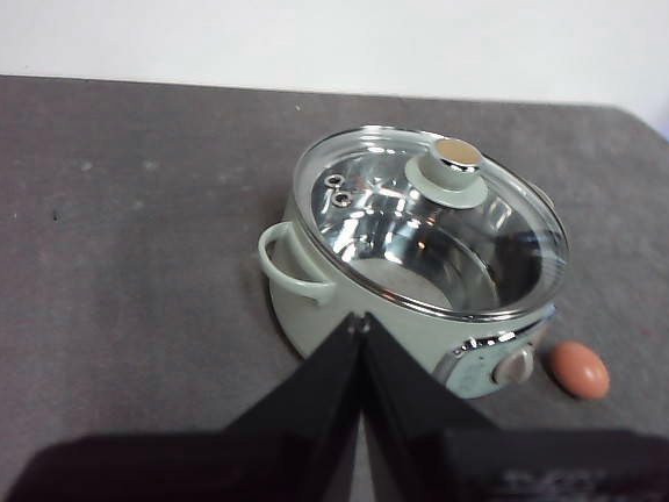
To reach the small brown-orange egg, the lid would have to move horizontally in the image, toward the right.
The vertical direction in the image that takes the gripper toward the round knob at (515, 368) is down.
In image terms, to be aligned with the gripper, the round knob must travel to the left.
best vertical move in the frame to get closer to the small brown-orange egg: down
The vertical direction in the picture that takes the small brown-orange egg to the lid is up.
